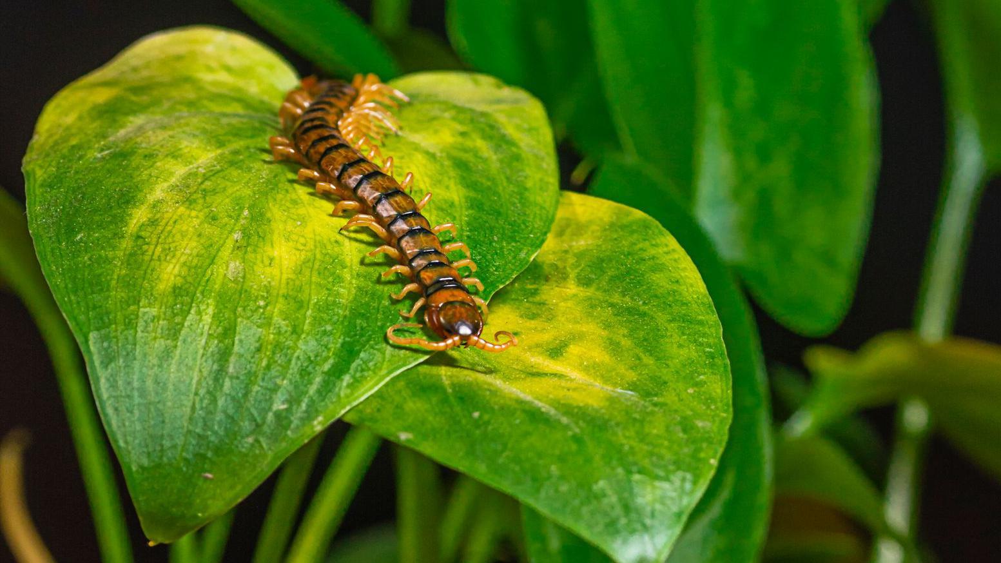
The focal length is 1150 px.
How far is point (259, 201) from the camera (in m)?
0.198
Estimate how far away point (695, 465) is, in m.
0.172
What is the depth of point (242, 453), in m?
0.167
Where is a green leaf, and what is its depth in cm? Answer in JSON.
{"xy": [248, 255], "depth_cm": 18.7}
